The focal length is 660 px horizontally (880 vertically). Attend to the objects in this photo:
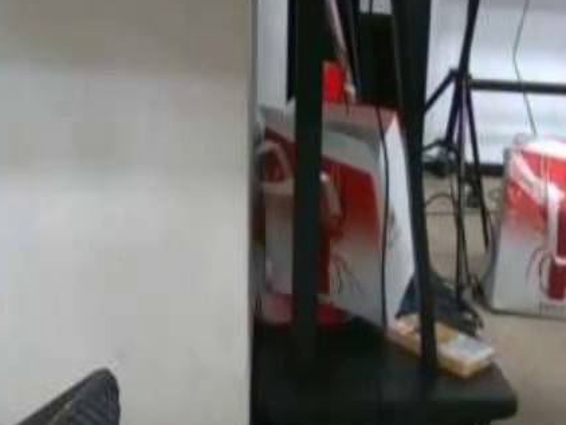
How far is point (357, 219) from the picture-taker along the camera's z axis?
1.053 m

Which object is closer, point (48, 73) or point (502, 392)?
point (48, 73)

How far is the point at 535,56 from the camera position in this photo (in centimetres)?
293.8

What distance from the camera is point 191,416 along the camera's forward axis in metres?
0.911

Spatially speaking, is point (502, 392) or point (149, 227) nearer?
point (149, 227)

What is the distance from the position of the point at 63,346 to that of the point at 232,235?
0.256m

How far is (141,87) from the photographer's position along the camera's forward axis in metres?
0.828

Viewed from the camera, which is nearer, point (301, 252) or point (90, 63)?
point (90, 63)

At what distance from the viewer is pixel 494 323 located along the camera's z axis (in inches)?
57.69

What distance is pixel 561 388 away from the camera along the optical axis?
47.08 inches

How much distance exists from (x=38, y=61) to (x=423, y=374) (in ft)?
2.183

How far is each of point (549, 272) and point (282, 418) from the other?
0.801 meters

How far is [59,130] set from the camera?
836 mm

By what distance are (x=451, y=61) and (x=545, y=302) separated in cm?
150.4

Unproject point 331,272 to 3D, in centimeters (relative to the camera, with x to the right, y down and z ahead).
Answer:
(9.2, 8.2, 113.6)

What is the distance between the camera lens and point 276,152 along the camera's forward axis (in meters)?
1.088

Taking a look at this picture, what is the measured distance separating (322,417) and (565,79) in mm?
2439

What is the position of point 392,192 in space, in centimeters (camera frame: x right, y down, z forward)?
(17.7, -2.1, 102.0)

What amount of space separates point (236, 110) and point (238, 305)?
0.194 m

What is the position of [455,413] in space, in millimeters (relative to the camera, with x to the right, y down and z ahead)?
(273, 236, 978)

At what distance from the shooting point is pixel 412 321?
1155mm
